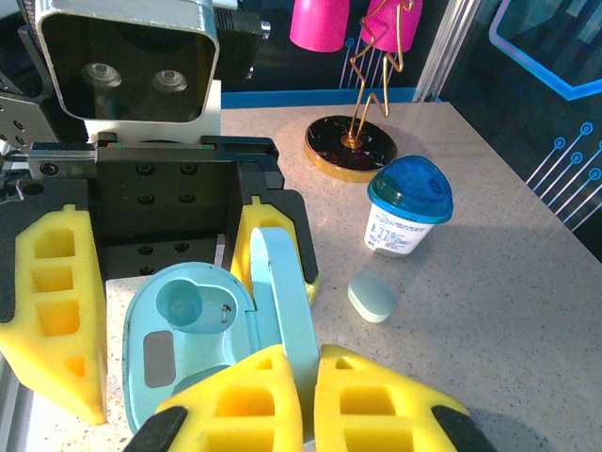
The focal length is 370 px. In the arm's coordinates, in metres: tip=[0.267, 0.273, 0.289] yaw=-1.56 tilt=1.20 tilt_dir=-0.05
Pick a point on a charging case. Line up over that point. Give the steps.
Charging case: pixel (178, 339)
Spot straight below the gripper: (307, 366)
Error right in the image ≈ -0.036 m
Error up in the image ≈ 0.012 m
Image right, in the arm's axes = (cos(yaw), sin(yaw)) = (cos(-1.56), sin(-1.56)) = (0.011, -1.000)
Image up, in the arm's axes = (-sin(yaw), cos(yaw)) = (1.000, 0.011)
Move = error right × image right + error up × image up = -0.036 × (0.011, -1.000) + 0.012 × (1.000, 0.011) = (0.012, 0.036) m
Target = tip + move = (0.267, 0.273) + (0.012, 0.036) = (0.279, 0.309) m
Distance to move = √(0.012² + 0.036²) = 0.038 m
Lined up before the move (within 0.02 m)? 0.038 ≥ 0.02, so no
